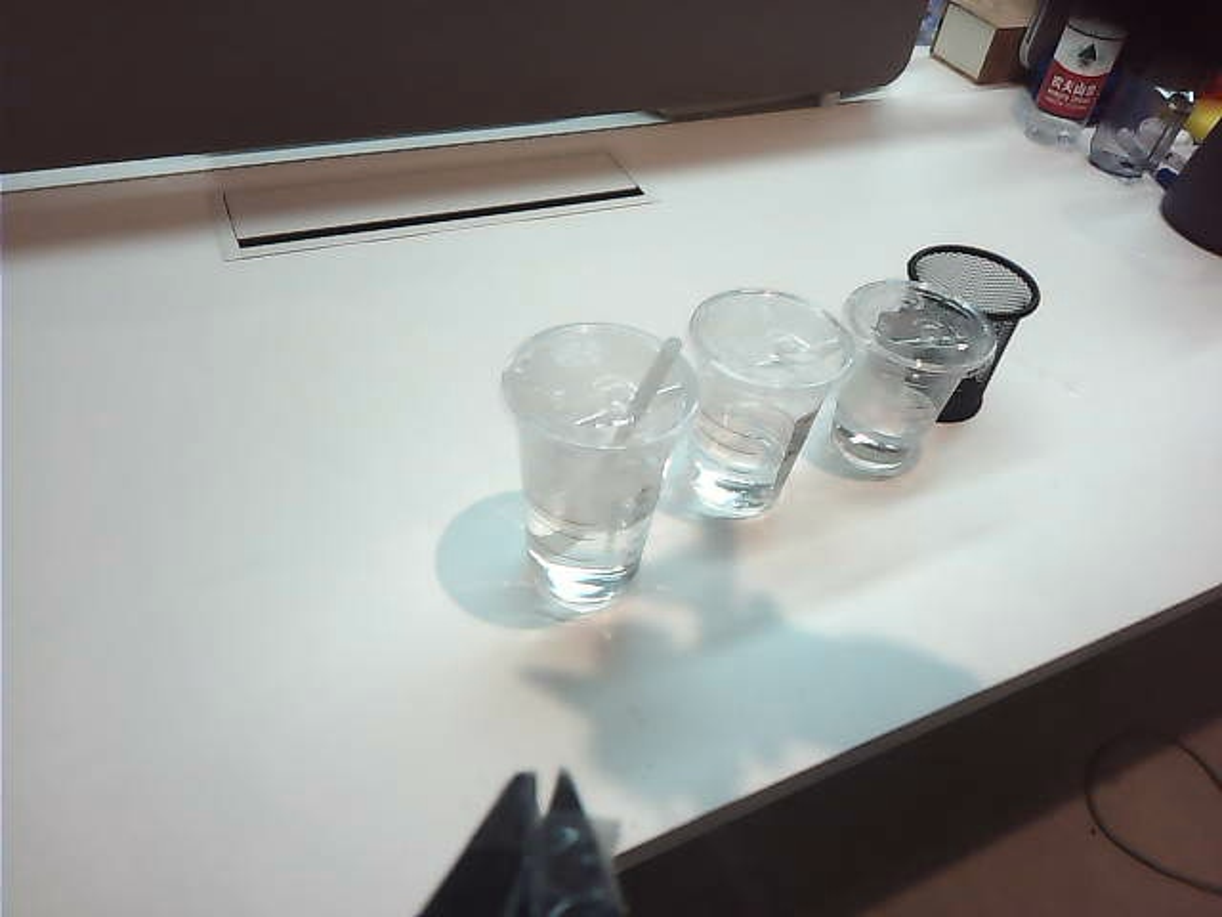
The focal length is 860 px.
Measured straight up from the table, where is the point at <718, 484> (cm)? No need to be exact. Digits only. 3
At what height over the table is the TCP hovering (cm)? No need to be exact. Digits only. 32
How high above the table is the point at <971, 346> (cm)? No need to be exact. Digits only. 11
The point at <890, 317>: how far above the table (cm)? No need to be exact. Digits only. 11
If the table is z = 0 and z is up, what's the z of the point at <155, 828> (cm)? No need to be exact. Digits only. 0
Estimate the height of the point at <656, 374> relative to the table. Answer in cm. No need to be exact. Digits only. 15
